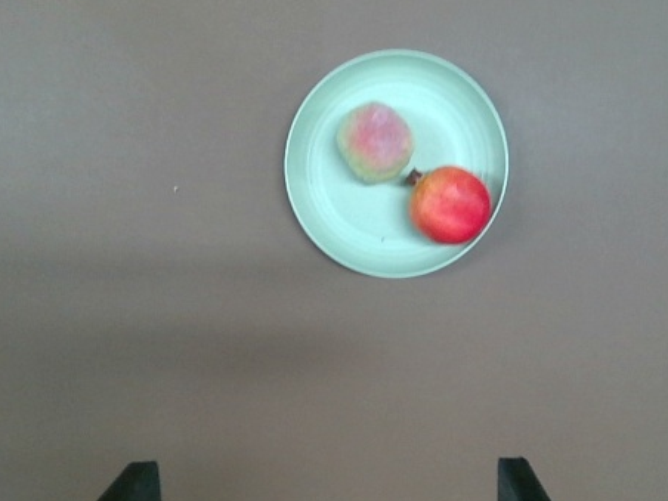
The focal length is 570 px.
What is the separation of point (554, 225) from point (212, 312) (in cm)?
37.9

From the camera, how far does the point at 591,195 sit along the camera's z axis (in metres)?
0.580

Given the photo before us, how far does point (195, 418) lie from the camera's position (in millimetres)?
648

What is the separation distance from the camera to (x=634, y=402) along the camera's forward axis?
59.9 centimetres

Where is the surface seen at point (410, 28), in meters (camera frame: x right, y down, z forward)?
(0.078, -0.225, 0.580)

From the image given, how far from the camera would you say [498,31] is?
0.571 m

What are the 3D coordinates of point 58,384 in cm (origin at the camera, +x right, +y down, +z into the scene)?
(-31.0, 15.2, 65.8)

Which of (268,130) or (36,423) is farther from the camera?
(36,423)

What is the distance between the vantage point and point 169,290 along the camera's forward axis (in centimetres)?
63.4

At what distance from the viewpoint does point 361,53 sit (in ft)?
1.930

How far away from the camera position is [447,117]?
583 millimetres

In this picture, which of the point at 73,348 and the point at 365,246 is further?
the point at 73,348

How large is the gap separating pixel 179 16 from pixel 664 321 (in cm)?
60.0

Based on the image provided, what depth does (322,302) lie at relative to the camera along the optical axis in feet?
2.033

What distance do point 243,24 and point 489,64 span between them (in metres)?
0.255

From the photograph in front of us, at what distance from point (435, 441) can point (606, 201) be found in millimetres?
317

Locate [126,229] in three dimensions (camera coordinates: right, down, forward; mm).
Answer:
(-223, -22, 630)

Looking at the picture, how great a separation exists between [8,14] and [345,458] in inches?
23.42

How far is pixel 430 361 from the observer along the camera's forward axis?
61.6 centimetres

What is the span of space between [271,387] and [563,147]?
40.5 centimetres
